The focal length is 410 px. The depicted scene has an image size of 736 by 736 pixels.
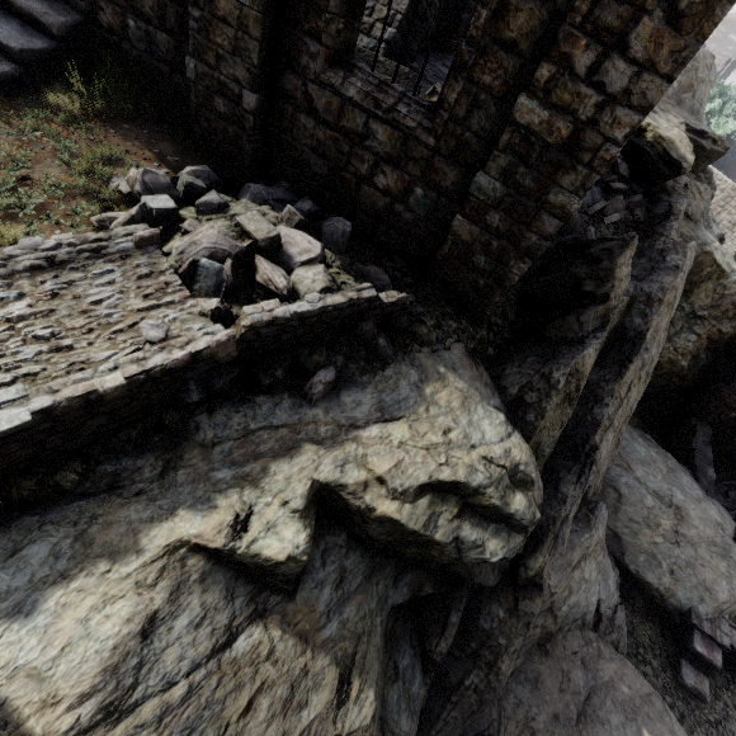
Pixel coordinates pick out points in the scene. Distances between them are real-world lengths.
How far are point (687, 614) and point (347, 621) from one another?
12.7m

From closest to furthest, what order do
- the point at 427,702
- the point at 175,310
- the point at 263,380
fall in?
the point at 175,310
the point at 263,380
the point at 427,702

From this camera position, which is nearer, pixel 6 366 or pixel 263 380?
pixel 6 366

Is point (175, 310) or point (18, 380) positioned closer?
point (18, 380)

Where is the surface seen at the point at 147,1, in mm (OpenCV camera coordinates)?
(-3549, -5891, 6612)

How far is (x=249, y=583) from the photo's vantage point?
13.7 ft

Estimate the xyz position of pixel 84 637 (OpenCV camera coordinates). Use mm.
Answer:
(-2240, 2133, 3171)

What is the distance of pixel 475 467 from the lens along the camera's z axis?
17.9 ft

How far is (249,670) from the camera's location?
384 cm

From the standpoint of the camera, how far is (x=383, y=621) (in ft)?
17.1

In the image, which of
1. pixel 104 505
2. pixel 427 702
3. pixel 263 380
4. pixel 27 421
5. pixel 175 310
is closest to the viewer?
pixel 27 421

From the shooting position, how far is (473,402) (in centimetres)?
613

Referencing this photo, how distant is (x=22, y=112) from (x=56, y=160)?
1.43 m

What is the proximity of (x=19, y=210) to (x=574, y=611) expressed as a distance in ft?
41.5

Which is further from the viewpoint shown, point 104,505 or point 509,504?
point 509,504

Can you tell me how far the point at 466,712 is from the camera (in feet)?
20.9

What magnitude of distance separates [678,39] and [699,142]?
20672mm

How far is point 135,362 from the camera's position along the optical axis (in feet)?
12.7

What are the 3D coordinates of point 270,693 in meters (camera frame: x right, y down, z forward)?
(-0.95, 3.17, 3.91)

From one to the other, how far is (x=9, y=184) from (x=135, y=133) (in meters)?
2.47

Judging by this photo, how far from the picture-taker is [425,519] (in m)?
4.99

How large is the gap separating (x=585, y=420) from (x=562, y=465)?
1269 millimetres

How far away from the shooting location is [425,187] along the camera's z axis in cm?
642
